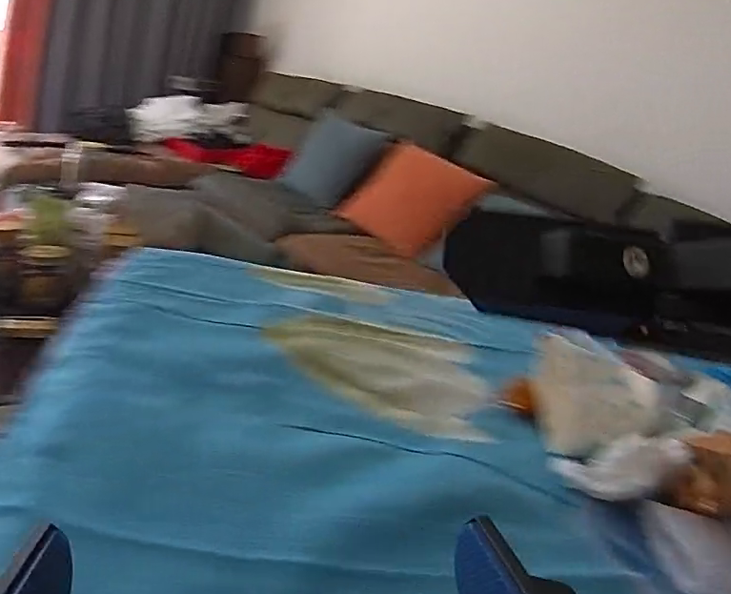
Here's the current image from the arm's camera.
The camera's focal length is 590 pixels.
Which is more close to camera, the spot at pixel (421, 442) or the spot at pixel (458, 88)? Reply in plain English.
Looking at the spot at pixel (421, 442) and the spot at pixel (458, 88), what sits nearer the lens is the spot at pixel (421, 442).

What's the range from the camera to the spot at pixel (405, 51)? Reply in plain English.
The camera's distance to the spot at pixel (405, 51) comes out to 2.68 metres.

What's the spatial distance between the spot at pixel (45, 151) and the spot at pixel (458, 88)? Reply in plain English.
The vector from the spot at pixel (45, 151) to the spot at pixel (458, 88) has a length of 1.81 metres.

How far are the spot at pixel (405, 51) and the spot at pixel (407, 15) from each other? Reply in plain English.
The estimated distance from the spot at pixel (407, 15) to the spot at pixel (405, 51) is 0.20 metres.

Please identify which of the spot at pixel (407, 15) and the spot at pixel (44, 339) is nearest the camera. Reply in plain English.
Of the spot at pixel (407, 15) and the spot at pixel (44, 339), the lower depth value goes to the spot at pixel (44, 339).

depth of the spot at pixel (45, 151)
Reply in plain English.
The spot at pixel (45, 151) lies at roughly 2.22 metres from the camera.

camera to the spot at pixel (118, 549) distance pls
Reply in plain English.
Seen from the camera, the spot at pixel (118, 549) lies at a depth of 0.17 metres.

